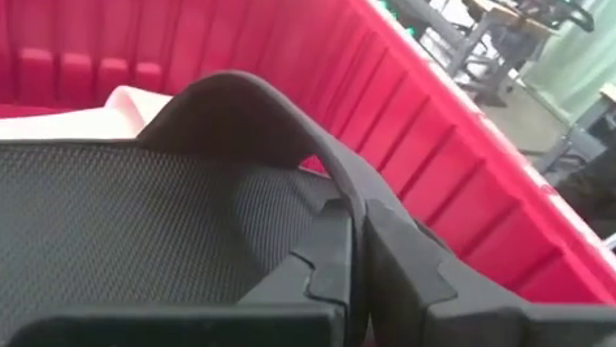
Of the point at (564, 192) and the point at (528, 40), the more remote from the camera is the point at (528, 40).
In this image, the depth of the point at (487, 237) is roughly 10.7 inches.
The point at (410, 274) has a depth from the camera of 2.7 inches.
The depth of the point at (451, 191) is 11.6 inches.
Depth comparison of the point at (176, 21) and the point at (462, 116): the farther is the point at (176, 21).
